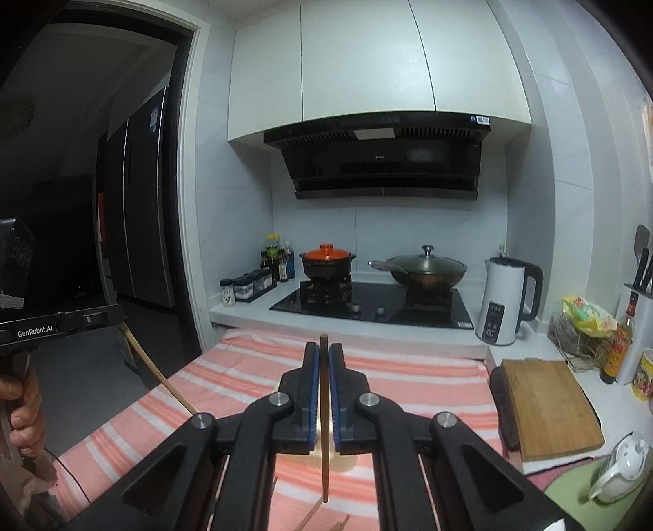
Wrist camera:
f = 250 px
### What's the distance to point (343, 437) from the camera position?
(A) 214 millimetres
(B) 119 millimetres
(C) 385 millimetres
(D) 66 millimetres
D

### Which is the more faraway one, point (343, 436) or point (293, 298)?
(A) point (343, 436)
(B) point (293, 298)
B

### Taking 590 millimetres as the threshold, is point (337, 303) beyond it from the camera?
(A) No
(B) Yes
B

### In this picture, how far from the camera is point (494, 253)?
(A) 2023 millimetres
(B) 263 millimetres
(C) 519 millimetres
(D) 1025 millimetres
D

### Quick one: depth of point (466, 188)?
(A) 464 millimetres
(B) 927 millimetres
B

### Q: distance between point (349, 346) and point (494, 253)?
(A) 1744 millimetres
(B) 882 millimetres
B

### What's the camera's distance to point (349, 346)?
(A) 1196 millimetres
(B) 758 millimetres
B

